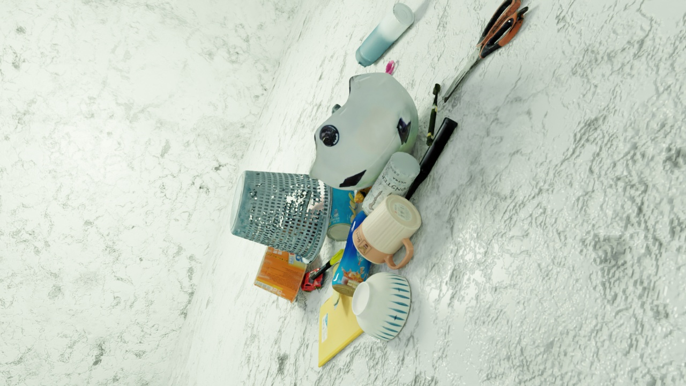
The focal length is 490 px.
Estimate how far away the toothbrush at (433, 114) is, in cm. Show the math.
Opposite edges: (437, 83), (429, 146)
Real size across the view ≈ 11.9 cm
Apparent size = √((437 − 429)² + (146 − 83)²) = 64 px
Depth = focal length × real size / apparent size = 490 × 11.9 / 64 = 91.1 cm
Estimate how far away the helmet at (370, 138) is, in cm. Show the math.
Opposite edges: (362, 73), (362, 189)
Real size across the view ≈ 22.9 cm
Apparent size = 189 − 73 = 116 px
Depth = focal length × real size / apparent size = 490 × 22.9 / 116 = 96.7 cm
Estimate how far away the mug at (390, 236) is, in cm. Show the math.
Opposite edges: (414, 206), (367, 260)
Real size across the view ≈ 12.9 cm
Apparent size = √((414 − 367)² + (260 − 206)²) = 72 px
Depth = focal length × real size / apparent size = 490 × 12.9 / 72 = 87.8 cm
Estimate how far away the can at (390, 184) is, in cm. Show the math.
Opposite edges: (408, 153), (368, 215)
Real size across the view ≈ 13.7 cm
Apparent size = √((408 − 368)² + (215 − 153)²) = 74 px
Depth = focal length × real size / apparent size = 490 × 13.7 / 74 = 90.7 cm
